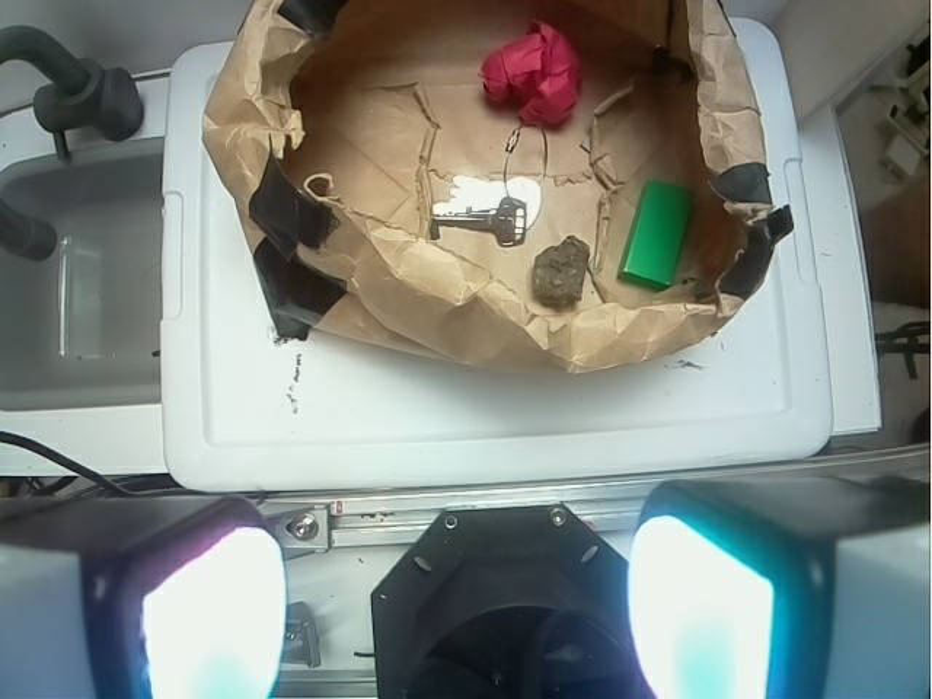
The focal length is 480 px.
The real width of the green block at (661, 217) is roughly 0.031 m.
